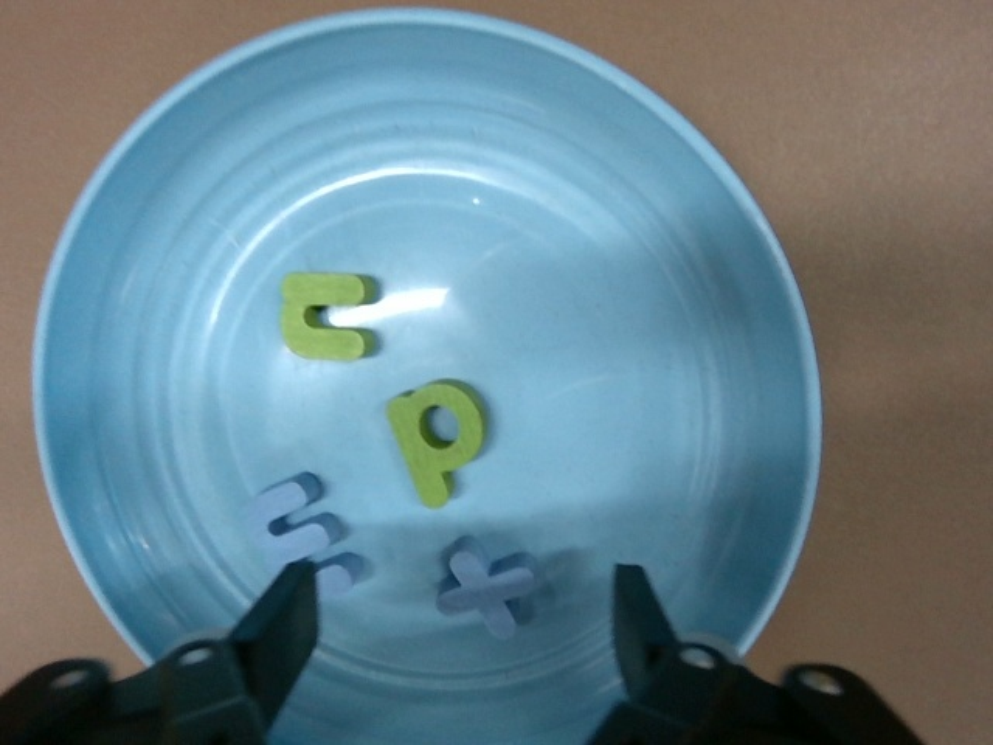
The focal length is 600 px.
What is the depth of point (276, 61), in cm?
14.1
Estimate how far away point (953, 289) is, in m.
0.152
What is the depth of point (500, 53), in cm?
13.5
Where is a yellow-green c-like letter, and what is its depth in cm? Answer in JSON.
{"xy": [300, 320], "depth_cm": 16.3}
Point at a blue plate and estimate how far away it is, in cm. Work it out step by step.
Pixel: (621, 311)
Opposite edges: (33, 377), (818, 377)
Size in the image = 818 − 33 = 785 px
Actual size ≈ 19.6 cm
Depth = focal length × actual size / size in the image = 600 × 19.6 / 785 = 15.0 cm
